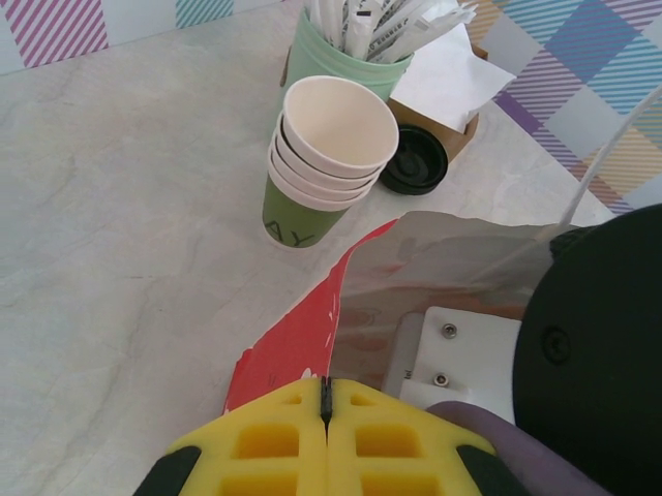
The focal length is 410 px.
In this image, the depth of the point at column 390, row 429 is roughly 7.1 cm.
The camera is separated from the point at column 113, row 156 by 39.6 cm.
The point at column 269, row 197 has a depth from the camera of 35.1 cm.
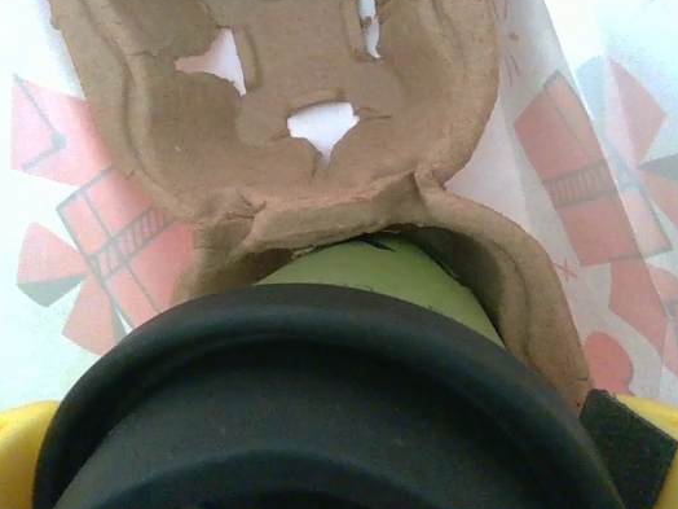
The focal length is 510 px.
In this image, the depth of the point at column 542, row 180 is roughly 18.5 cm.
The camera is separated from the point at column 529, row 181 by 18.5 cm.
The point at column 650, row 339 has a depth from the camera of 19.6 cm.
